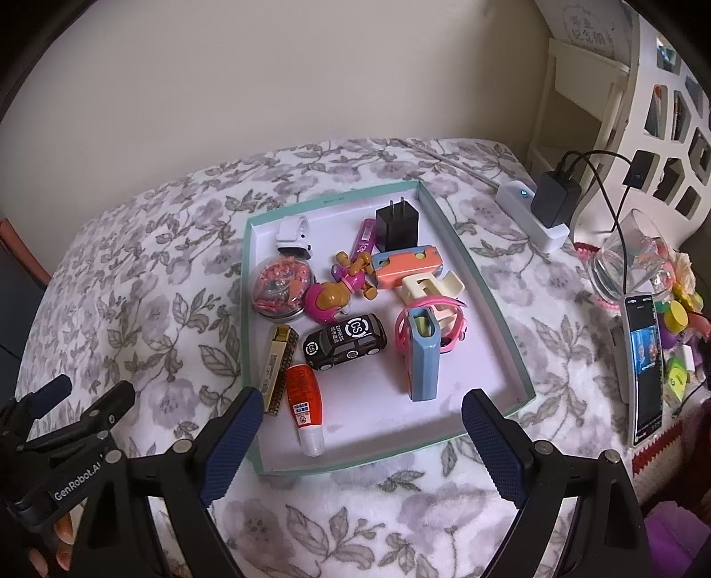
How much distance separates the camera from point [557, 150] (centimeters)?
About 42.2 centimeters
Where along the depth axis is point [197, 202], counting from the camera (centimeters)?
About 41.5 centimeters
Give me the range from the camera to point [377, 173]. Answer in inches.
About 15.2 inches
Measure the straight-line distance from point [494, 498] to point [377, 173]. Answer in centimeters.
About 43.8 centimeters
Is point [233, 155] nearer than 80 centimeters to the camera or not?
Yes
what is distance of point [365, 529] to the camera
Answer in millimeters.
About 169 millimeters
